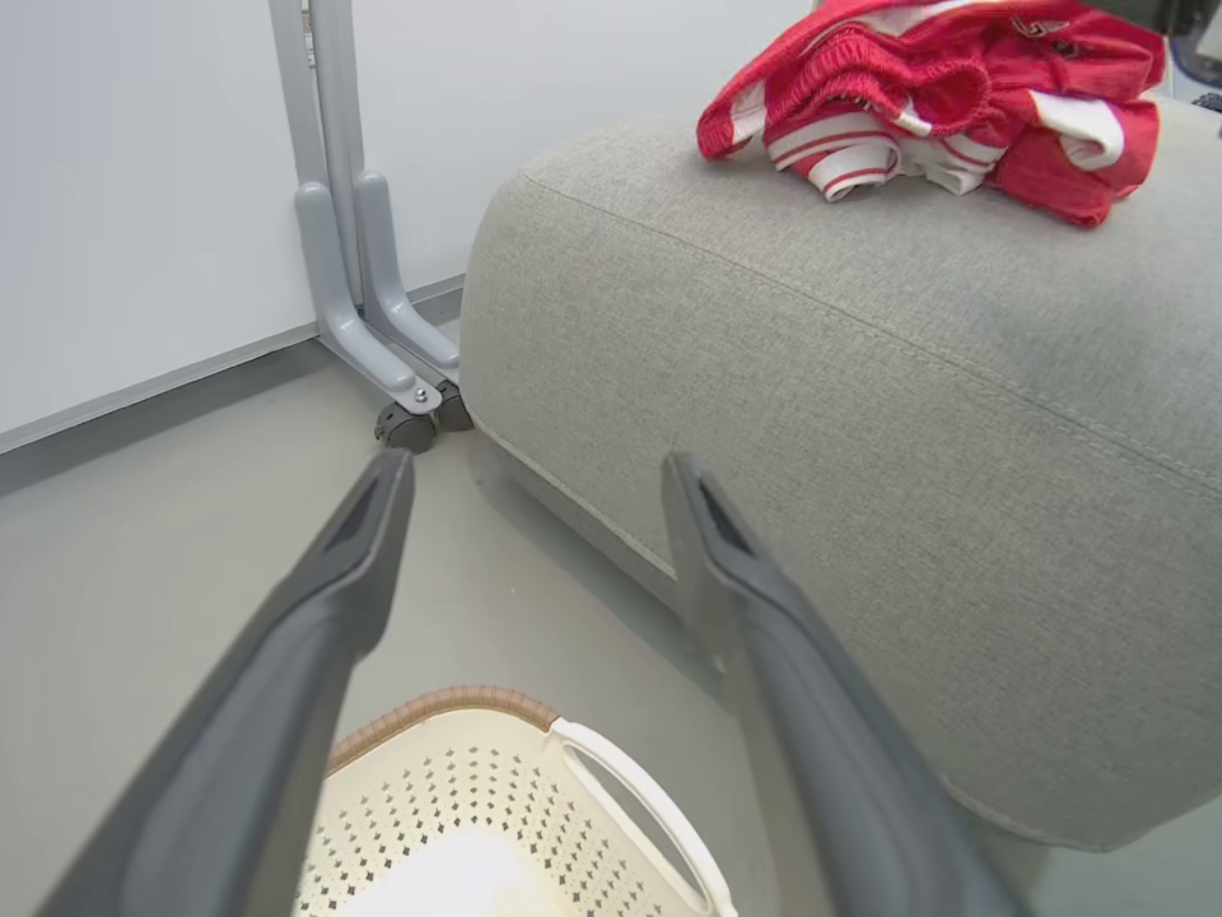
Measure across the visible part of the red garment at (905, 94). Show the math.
Real size: about 22.9 cm
Endpoints: (734, 77), (1157, 120)
Apparent size = sqrt((1157 - 734)^2 + (120 - 77)^2) = 425 px
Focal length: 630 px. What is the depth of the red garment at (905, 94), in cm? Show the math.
Distance = focal length * real size / apparent size = 630 * 22.9 / 425 = 33.9 cm
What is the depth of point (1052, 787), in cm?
30.1
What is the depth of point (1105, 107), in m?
0.315
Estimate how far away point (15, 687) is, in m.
0.463
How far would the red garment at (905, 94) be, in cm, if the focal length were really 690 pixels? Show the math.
Distance = focal length * real size / apparent size = 690 * 22.9 / 425 = 37.2 cm
